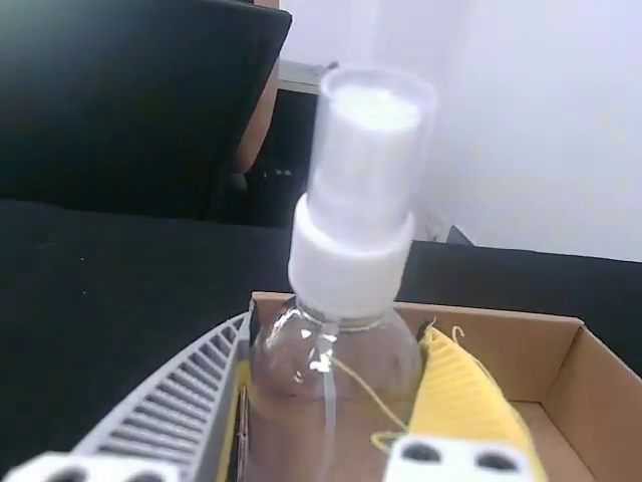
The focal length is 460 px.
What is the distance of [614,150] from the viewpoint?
0.79 m

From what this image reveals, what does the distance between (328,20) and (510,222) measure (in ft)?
2.94

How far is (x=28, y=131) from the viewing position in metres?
0.50

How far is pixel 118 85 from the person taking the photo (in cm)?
49.6

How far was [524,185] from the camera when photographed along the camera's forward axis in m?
0.99

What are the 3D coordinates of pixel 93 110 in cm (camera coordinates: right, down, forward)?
(-23.6, -13.6, 50.3)

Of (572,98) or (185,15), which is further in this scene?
(572,98)

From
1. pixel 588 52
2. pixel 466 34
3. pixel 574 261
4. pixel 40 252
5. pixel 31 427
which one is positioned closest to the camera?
pixel 31 427

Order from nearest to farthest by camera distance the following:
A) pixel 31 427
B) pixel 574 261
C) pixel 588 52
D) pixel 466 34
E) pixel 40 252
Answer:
pixel 31 427 → pixel 40 252 → pixel 574 261 → pixel 588 52 → pixel 466 34

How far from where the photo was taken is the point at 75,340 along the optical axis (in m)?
0.23

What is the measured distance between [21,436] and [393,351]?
16.2 centimetres

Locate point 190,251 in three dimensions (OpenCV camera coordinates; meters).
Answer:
(-0.085, 0.012, 0.326)

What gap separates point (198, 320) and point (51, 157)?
1.213ft

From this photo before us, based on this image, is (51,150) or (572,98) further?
(572,98)

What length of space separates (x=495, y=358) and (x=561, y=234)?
79.4 centimetres

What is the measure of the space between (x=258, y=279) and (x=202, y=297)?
0.04m

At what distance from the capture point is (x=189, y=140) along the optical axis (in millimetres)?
548

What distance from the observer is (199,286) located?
0.956ft

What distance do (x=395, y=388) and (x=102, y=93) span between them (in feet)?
1.64

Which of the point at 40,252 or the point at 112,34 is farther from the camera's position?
the point at 112,34

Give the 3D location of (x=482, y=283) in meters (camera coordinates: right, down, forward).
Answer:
(0.139, 0.039, 0.368)

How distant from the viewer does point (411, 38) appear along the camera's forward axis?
1.37 meters

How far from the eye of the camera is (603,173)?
81.1cm
